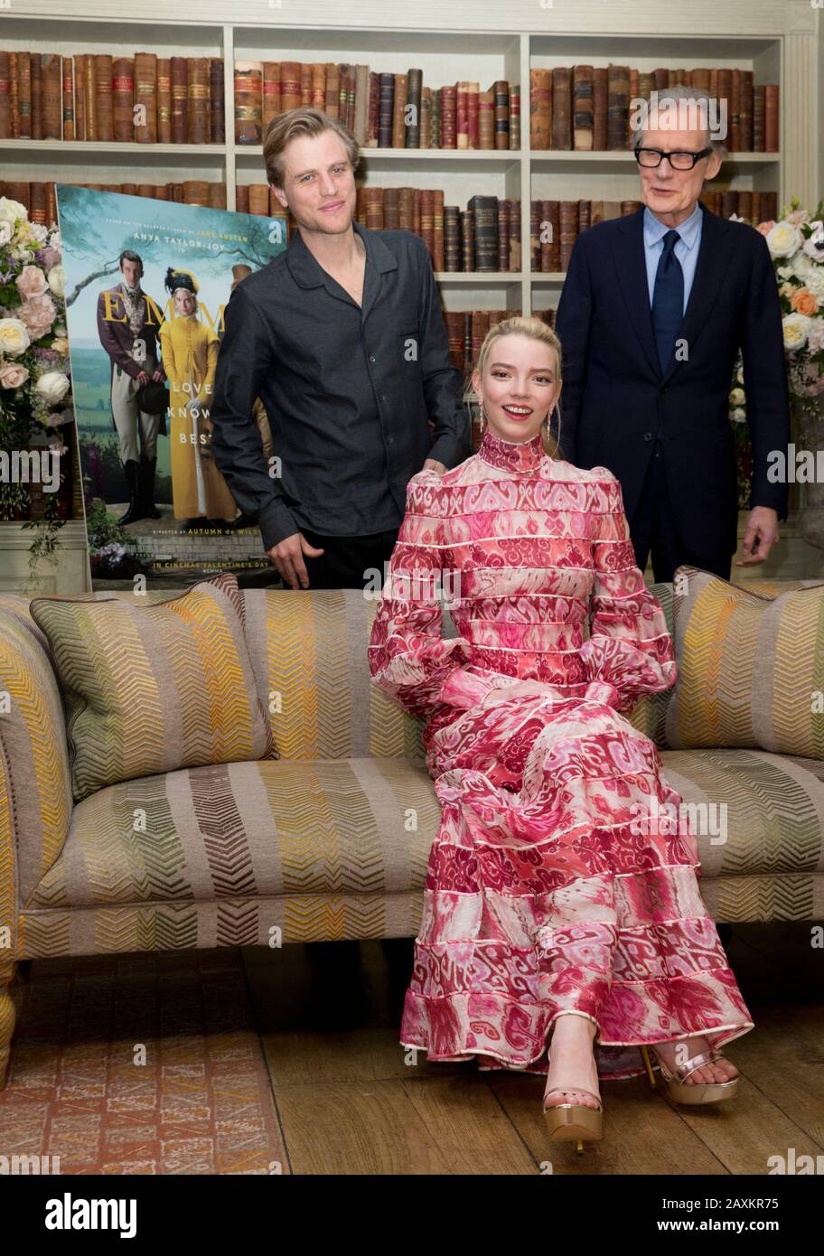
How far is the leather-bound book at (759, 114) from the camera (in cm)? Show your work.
Edges: (758, 85), (758, 152)
True size ≈ 21.0 cm
Size in pixels = 152 - 85 = 67 px
Focal length ≈ 1390 px
Depth = focal length * true size / size in pixels = 1390 * 21.0 / 67 = 435.7 cm
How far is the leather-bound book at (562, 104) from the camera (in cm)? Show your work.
Edges: (561, 67), (561, 150)
True size ≈ 25.9 cm
Size in pixels = 150 - 67 = 83 px
Depth = focal length * true size / size in pixels = 1390 * 25.9 / 83 = 433.7 cm
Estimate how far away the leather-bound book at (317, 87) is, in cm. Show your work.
Edges: (318, 63), (318, 110)
True size ≈ 14.2 cm
Size in pixels = 110 - 63 = 47 px
Depth = focal length * true size / size in pixels = 1390 * 14.2 / 47 = 420.0 cm
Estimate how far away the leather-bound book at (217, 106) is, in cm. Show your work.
Edges: (216, 58), (217, 143)
True size ≈ 25.7 cm
Size in pixels = sqrt((217 - 216)^2 + (143 - 58)^2) = 85 px
Depth = focal length * true size / size in pixels = 1390 * 25.7 / 85 = 420.3 cm
